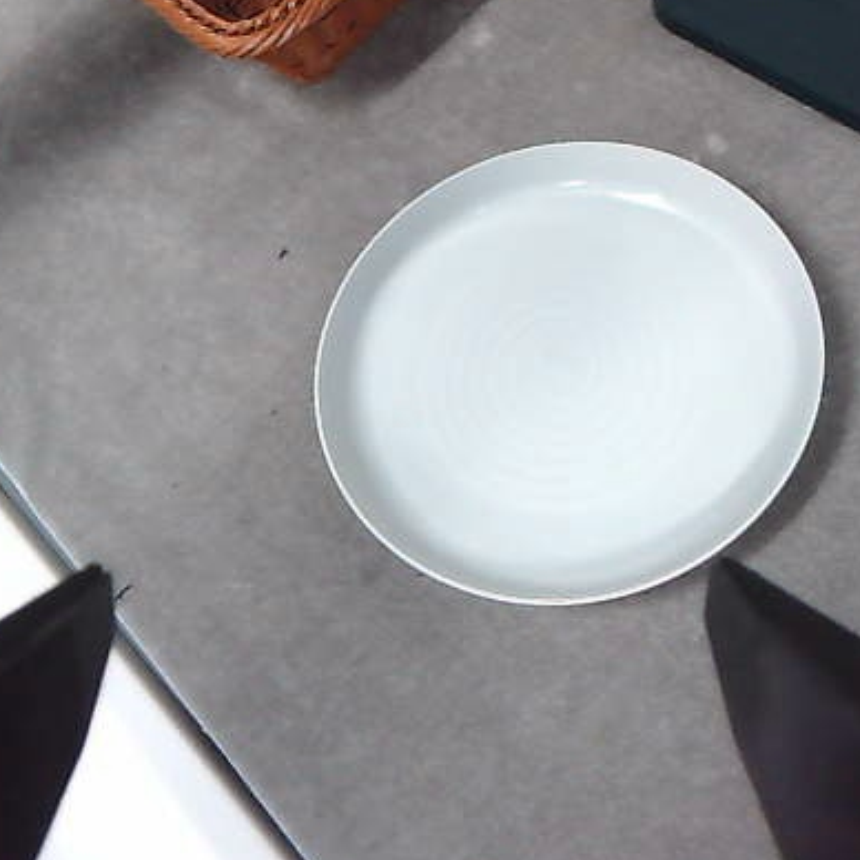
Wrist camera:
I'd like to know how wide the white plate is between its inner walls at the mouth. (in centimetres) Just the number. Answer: 17.5
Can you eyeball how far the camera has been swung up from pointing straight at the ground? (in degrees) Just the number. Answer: 26
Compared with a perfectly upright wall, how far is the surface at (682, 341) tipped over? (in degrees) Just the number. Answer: 89
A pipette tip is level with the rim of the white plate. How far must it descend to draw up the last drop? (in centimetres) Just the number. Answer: 1.3
